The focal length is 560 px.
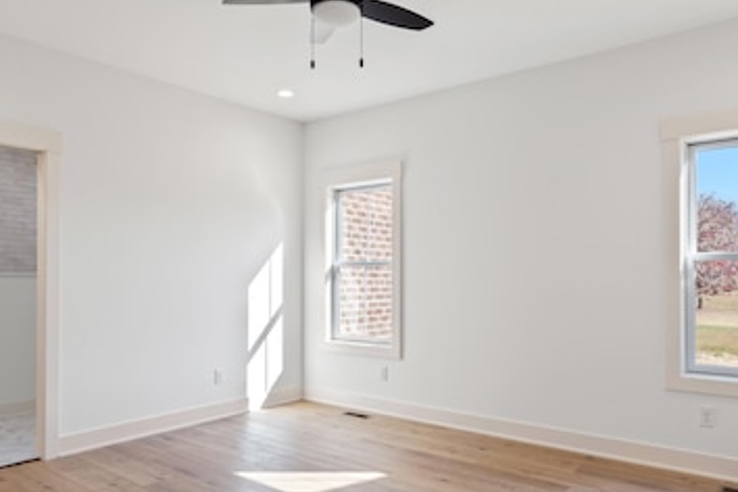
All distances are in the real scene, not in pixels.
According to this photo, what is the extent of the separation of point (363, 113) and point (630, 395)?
10.8 feet

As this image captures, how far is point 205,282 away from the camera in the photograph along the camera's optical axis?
4.84 meters

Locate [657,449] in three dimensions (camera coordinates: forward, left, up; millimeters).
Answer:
(3704, -1887, -1343)

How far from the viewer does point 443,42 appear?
154 inches

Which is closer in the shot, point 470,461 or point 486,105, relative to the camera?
point 470,461

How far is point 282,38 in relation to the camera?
378cm

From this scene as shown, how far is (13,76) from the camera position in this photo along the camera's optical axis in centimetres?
374

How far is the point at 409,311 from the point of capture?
16.4 ft

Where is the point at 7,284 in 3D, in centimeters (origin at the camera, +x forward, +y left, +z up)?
(507, 334, -36)

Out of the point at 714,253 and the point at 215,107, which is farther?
the point at 215,107

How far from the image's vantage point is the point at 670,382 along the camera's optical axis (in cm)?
367

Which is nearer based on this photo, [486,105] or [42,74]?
[42,74]

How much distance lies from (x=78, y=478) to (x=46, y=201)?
187 centimetres

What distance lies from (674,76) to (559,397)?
2.30m

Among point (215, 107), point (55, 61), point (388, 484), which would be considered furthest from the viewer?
point (215, 107)

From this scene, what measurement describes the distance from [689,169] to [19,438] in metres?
5.22

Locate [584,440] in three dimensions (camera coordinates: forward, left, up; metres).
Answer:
(3.98, -1.52, -1.39)

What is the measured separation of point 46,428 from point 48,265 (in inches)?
44.0

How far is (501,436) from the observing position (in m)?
4.36

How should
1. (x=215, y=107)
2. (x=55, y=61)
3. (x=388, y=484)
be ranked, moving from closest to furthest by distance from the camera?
(x=388, y=484) → (x=55, y=61) → (x=215, y=107)

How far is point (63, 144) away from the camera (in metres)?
3.96

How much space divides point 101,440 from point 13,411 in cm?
160

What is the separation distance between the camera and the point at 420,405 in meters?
4.87
